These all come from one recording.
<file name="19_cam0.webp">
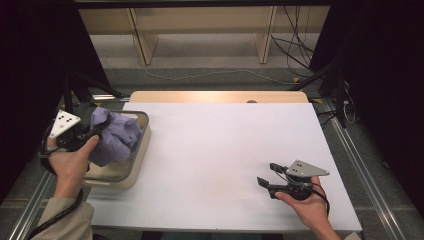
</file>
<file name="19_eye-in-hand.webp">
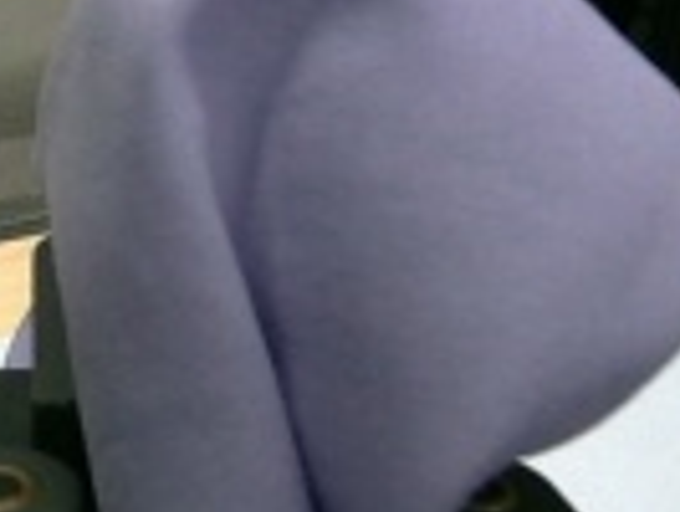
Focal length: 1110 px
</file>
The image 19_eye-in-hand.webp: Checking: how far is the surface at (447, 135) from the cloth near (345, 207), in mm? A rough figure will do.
7 mm
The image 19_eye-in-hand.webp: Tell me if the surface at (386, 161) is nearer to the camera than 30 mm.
no
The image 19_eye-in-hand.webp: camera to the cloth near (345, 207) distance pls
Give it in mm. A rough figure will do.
69 mm
